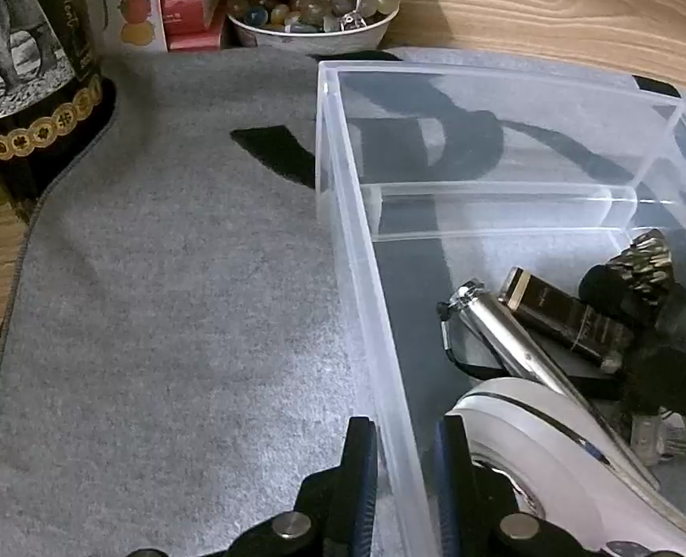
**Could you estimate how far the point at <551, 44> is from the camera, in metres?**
It's roughly 0.351 metres from the lens.

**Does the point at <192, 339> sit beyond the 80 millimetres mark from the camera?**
yep

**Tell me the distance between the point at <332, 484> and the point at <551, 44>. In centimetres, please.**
About 39.7 centimetres.

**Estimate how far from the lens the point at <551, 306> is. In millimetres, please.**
171 millimetres.

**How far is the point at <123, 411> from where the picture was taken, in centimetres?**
Its depth is about 15.6 centimetres.

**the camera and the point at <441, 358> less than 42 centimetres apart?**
yep

